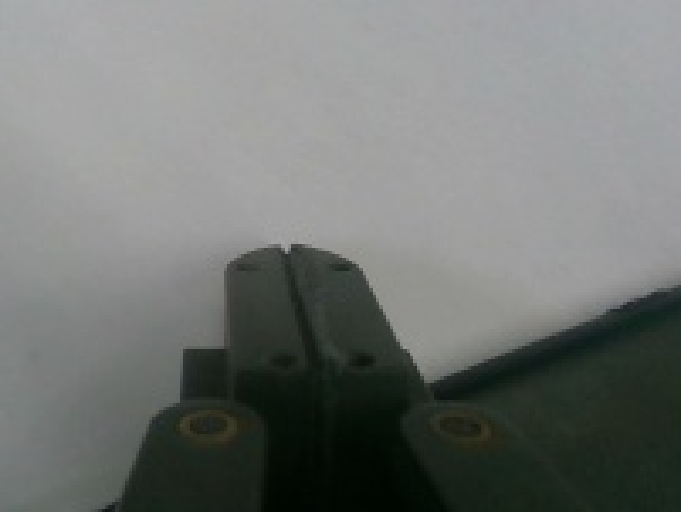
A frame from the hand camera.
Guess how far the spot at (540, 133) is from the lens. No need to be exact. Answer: 5 inches.
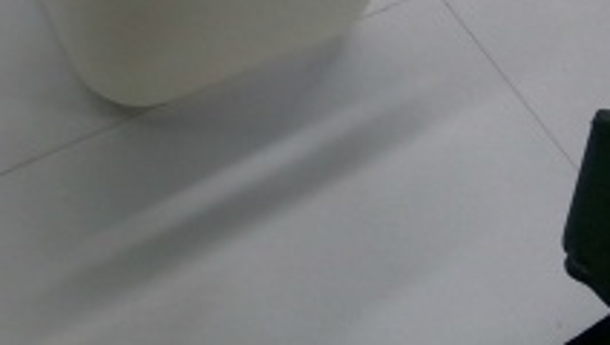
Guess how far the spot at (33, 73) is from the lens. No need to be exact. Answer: 7 inches.
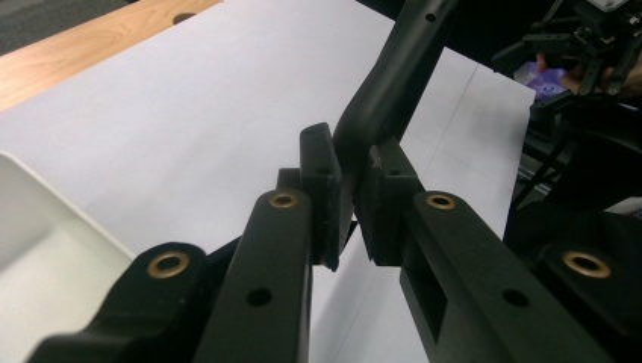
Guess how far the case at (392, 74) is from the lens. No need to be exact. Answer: 4 inches.
